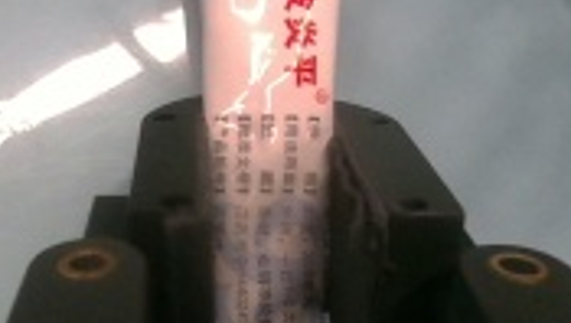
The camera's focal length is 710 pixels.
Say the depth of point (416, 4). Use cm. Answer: From the viewpoint of this photo, point (416, 4) is 11.9 cm away.
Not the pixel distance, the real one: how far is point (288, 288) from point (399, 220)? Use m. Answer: The real-world distance between point (288, 288) and point (399, 220) is approximately 0.019 m.
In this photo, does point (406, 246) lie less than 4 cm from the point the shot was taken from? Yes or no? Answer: no
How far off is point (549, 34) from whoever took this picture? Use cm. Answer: The range from the camera to point (549, 34) is 12.2 cm.
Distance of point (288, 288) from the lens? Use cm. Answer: The camera sees point (288, 288) at a depth of 8.9 cm.
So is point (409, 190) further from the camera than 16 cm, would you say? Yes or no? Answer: no
